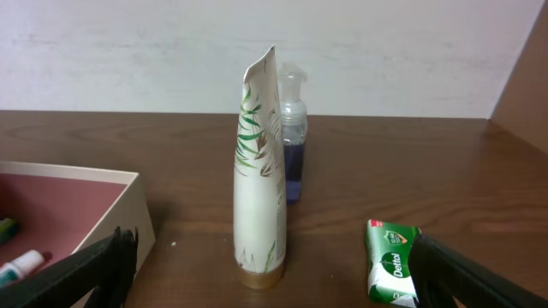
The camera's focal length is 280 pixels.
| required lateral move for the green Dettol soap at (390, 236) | Right |
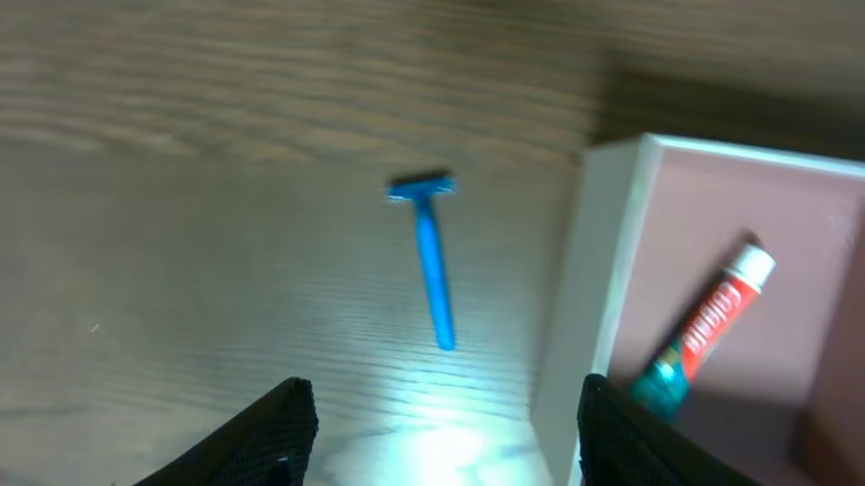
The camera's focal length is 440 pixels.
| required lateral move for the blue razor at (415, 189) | Left |
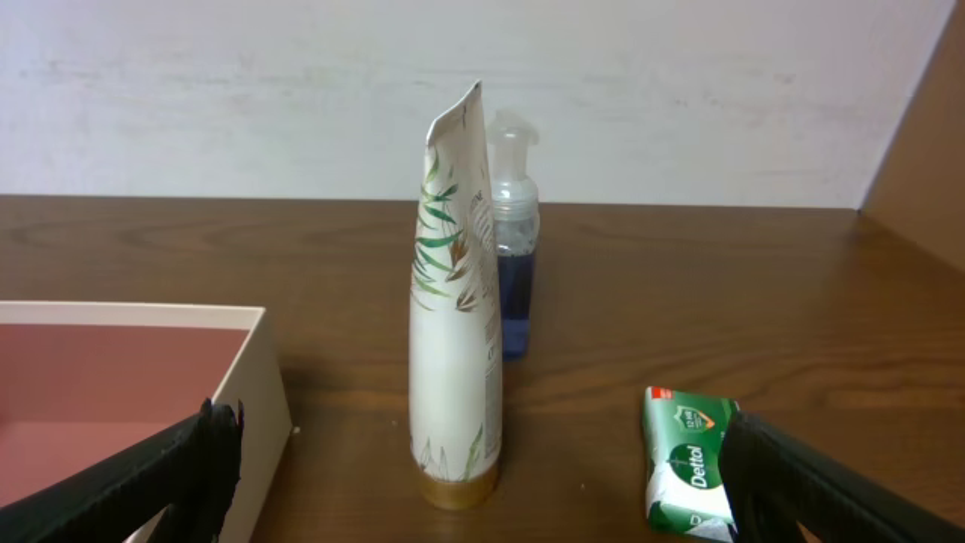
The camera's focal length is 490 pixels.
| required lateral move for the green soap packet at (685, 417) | Right |
